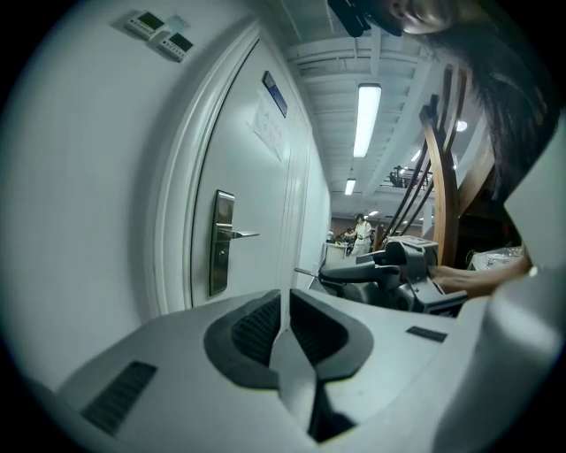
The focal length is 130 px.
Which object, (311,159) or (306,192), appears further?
(311,159)

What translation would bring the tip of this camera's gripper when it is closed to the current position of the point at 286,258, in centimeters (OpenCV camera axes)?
(0.7, 18.2, 82.9)

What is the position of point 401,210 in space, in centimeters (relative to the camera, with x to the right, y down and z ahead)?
(170.4, -23.2, 156.9)

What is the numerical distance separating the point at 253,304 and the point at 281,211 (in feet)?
2.371

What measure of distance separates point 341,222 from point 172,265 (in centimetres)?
430.2

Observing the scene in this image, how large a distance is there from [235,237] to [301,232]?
83.5cm

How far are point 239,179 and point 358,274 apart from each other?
44.0 cm

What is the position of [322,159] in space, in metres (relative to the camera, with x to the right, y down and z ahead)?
(0.646, -1.120, 2.065)

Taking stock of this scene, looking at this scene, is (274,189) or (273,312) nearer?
(273,312)

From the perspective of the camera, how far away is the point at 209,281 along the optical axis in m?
0.355

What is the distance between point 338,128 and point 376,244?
7.476 ft

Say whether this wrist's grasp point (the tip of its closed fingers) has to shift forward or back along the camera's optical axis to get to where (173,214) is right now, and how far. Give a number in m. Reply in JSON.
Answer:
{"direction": "forward", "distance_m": 0.131}

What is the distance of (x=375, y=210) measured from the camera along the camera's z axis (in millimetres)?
3796

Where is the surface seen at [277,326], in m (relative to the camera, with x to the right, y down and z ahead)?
(-0.006, 0.083, 0.095)

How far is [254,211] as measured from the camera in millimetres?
540

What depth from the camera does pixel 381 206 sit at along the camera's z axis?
12.166 feet

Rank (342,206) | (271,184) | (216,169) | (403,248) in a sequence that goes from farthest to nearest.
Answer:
(342,206) → (271,184) → (216,169) → (403,248)

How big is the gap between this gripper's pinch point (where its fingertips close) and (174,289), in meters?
0.316

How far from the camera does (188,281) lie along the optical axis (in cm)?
29.3

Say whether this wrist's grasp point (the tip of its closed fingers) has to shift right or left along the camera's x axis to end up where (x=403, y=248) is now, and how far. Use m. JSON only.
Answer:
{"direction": "right", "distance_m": 0.154}

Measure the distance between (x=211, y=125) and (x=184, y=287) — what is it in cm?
44.4

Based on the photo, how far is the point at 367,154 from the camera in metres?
2.045

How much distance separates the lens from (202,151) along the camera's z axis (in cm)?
29.3

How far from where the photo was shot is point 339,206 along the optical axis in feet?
13.093

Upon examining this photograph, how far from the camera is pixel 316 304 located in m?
0.077

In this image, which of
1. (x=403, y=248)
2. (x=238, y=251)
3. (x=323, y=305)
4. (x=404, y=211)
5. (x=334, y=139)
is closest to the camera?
(x=323, y=305)
